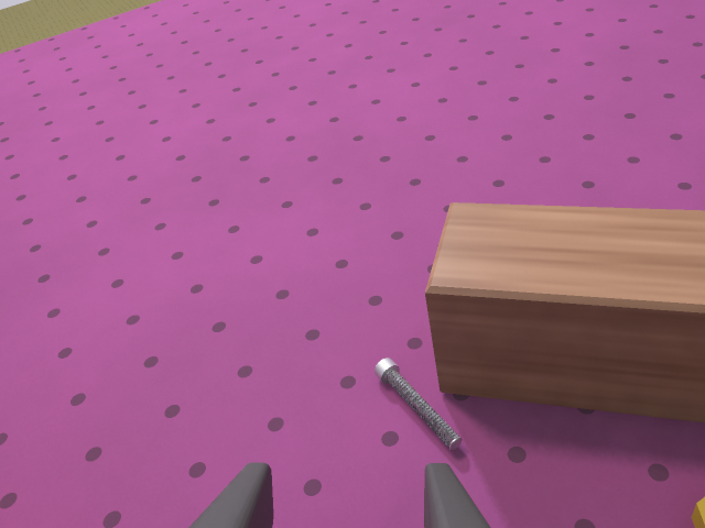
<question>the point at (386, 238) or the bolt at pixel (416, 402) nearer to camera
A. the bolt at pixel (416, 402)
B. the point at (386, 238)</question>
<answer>A.</answer>
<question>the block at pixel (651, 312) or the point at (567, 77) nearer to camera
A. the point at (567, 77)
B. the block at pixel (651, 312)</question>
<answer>B.</answer>
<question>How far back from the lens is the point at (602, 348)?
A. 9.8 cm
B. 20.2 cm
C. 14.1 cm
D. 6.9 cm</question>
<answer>C.</answer>
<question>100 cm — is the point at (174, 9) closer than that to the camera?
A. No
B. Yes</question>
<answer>B.</answer>
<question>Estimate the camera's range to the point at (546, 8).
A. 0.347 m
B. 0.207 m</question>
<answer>A.</answer>
